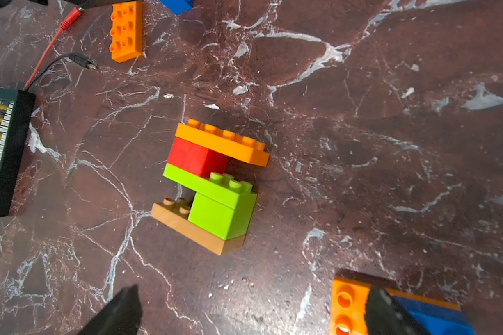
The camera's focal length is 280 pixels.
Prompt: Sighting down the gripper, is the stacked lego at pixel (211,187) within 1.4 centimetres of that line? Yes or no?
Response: No

